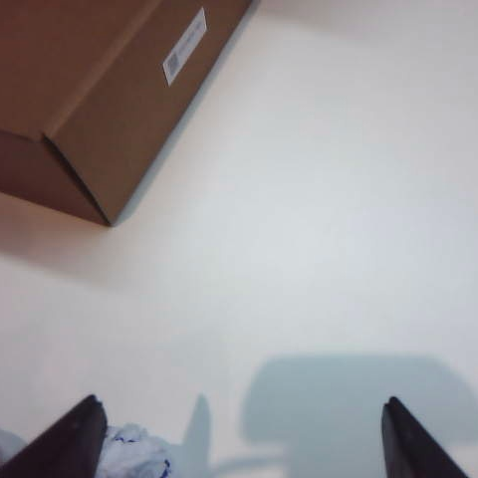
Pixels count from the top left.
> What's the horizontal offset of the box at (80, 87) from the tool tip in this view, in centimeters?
6.7 left
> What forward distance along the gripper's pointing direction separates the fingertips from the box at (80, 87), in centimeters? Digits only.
10.2
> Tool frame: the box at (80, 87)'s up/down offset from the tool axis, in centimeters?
4.3 up
